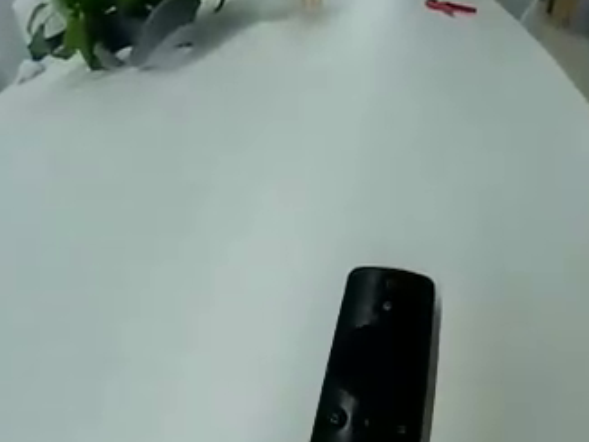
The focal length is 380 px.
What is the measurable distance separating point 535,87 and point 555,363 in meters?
0.314

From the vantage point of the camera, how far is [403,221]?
19.8 cm

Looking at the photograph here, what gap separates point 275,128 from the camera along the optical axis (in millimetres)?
277

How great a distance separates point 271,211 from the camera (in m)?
0.213

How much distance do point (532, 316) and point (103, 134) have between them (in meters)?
0.368

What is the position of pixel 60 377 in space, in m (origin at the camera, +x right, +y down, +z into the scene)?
(-0.123, 0.069, 0.157)

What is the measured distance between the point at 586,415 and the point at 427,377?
0.078 meters

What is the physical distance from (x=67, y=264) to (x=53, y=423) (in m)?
0.102

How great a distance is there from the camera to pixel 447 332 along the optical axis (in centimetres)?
14.9

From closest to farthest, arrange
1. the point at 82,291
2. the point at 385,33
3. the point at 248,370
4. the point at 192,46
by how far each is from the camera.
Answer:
1. the point at 248,370
2. the point at 82,291
3. the point at 385,33
4. the point at 192,46

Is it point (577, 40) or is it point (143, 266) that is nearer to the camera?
point (143, 266)

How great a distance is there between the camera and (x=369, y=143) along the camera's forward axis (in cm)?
25.2

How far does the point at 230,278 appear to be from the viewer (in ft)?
0.602

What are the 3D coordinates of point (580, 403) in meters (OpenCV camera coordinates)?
(0.122, 0.071, 0.114)

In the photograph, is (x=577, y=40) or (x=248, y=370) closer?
(x=248, y=370)

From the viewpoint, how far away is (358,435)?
0.112 meters

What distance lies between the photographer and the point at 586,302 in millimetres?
149
